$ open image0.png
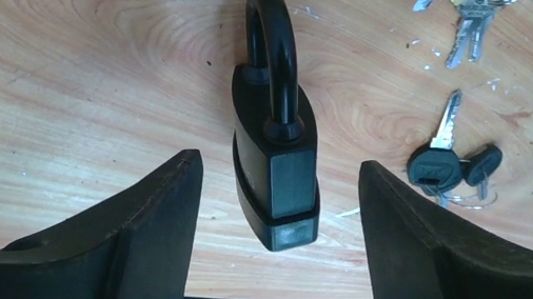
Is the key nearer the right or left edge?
right
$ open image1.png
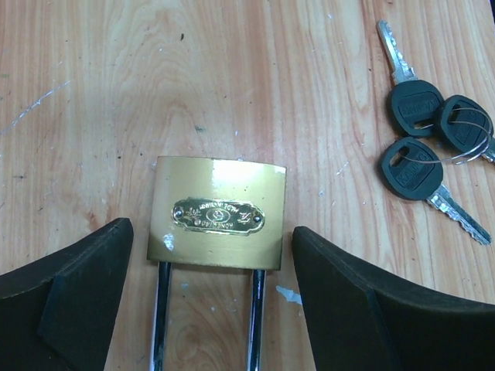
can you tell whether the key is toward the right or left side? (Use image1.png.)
right
